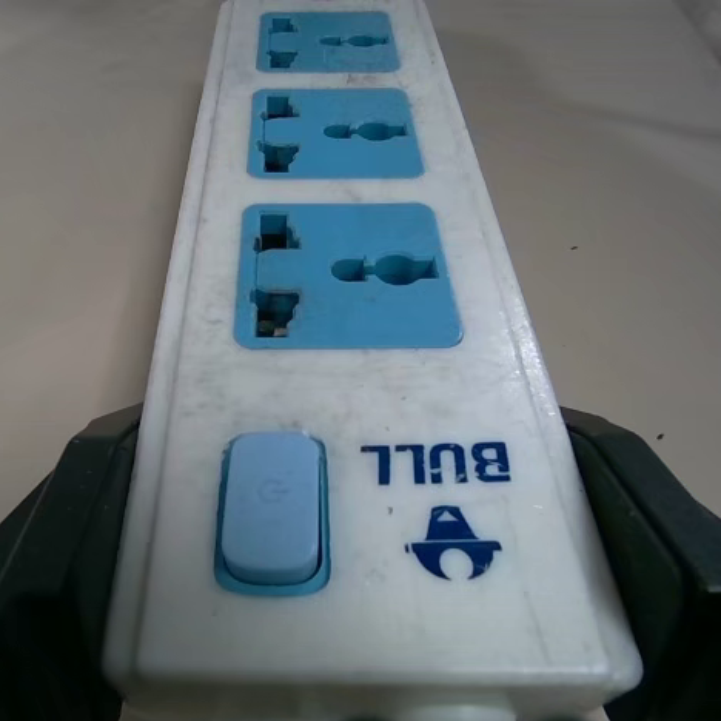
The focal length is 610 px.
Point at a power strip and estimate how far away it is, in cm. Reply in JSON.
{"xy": [361, 538], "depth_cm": 6.7}
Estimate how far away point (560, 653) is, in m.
0.060
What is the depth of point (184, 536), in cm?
6.8
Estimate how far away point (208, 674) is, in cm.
6.0
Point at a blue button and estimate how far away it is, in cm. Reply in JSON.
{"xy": [271, 493], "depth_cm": 6.8}
